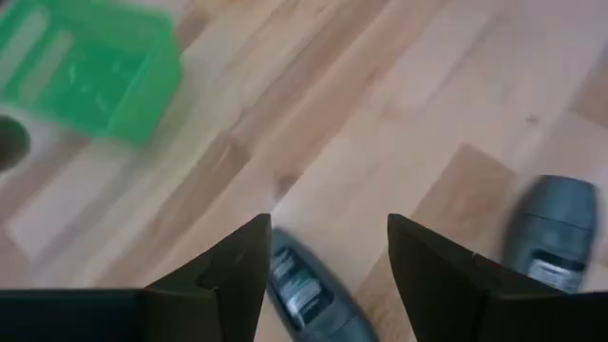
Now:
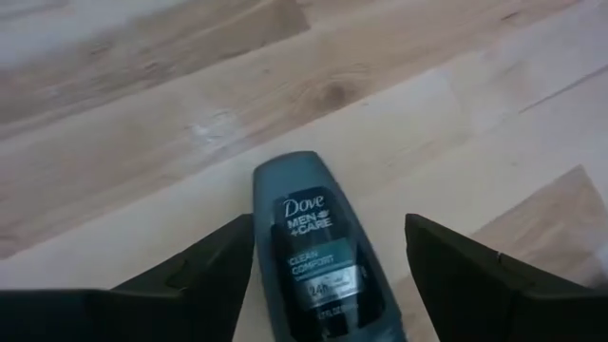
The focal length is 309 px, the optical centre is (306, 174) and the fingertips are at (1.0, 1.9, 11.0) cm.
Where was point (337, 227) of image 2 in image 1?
[298, 264]
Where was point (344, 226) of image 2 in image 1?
[301, 261]
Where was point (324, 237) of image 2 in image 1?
[292, 272]
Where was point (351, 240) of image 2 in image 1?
[306, 268]
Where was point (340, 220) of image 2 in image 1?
[298, 259]
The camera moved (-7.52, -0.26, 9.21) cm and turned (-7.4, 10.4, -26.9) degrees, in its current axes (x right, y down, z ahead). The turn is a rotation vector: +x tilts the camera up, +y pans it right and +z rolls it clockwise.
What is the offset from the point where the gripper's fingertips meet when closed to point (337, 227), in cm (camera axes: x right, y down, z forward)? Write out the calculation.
In image 1: (298, 264)
Lens distortion: small
Corrected for the turn = (298, 264) rotated by (7.4, -10.4, 26.9) degrees = (213, 199)
Disparity in x = 213 − 337 = -124 px
Pixels from centre = 213 − 306 = -93 px
Depth = (focal length × move right − pixels from centre × move ahead) / disparity = (309 × (-7.52) − (-93) × 9.21) / (-124) = (-2323.68 − (-856.53)) / (-124) = -1467.15 / (-124) = 11.8 cm
Right of the camera = (x − centre x) × depth / focal length = (337 − 306) × 11.8 / 309 = 1.2 cm
Down from the camera = (y − centre y) × depth / focal length = (227 − 174) × 11.8 / 309 = 2.0 cm
From the fingertips = (right, down, depth) − fingertips = (1.2, 2.0, 11.8) − (1.0, 1.9, 11.0) = (0.2, 0.1, 0.8) cm
Between the fingers? maybe
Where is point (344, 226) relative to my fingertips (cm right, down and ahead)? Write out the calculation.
In image 1: (301, 261)
Lens distortion: small
Corrected for the turn = (301, 261) rotated by (7.4, -10.4, 26.9) degrees = (217, 198)
Disparity in x = 217 − 344 = -127 px
Pixels from centre = 217 − 306 = -89 px
Depth = (focal length × move right − pixels from centre × move ahead) / disparity = (309 × (-7.52) − (-89) × 9.21) / (-127) = (-2323.68 − (-819.69)) / (-127) = -1503.99 / (-127) = 11.8 cm
Right of the camera = (x − centre x) × depth / focal length = (344 − 306) × 11.8 / 309 = 1.5 cm
Down from the camera = (y − centre y) × depth / focal length = (226 − 174) × 11.8 / 309 = 2.0 cm
From the fingertips = (right, down, depth) − fingertips = (1.5, 2.0, 11.8) − (1.0, 1.9, 11.0) = (0.5, 0.1, 0.8) cm
Between the fingers? maybe
